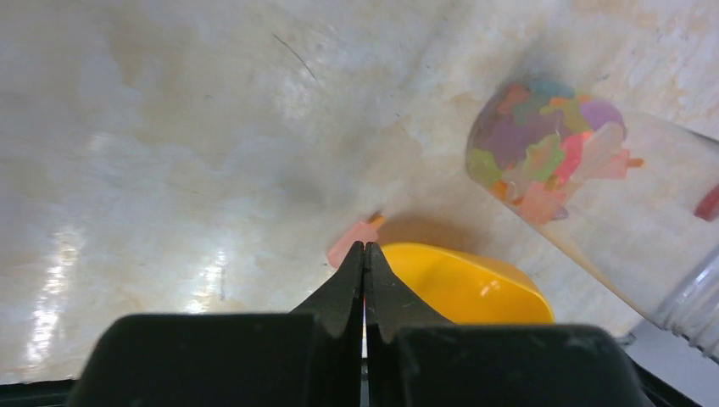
Question: In the real world, how wide is the stray pink candy at pixel (543, 203) (centimetres)? Digits only.
Answer: 1.5

Question: Where along the depth axis is the stray pink candy at pixel (543, 203), counting from the camera (centimetres)? Digits only.
Answer: 15.8

